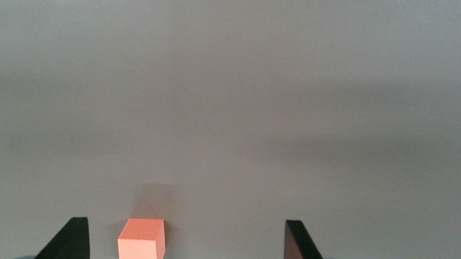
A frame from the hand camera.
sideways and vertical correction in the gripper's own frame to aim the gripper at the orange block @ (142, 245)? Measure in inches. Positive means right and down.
(-3.7, 7.8)
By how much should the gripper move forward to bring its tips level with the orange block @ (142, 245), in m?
0.328
